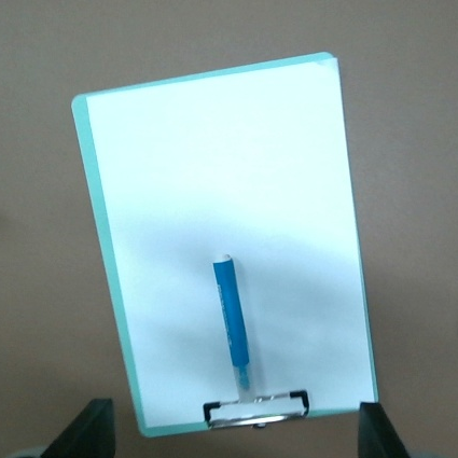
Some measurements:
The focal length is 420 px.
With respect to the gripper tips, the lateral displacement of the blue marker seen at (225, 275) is 0.023 m to the left.
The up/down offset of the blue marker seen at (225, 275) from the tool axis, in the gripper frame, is 0.025 m up.
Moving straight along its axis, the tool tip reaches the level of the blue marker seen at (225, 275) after 0.192 m.
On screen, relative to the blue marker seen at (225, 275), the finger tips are lower.
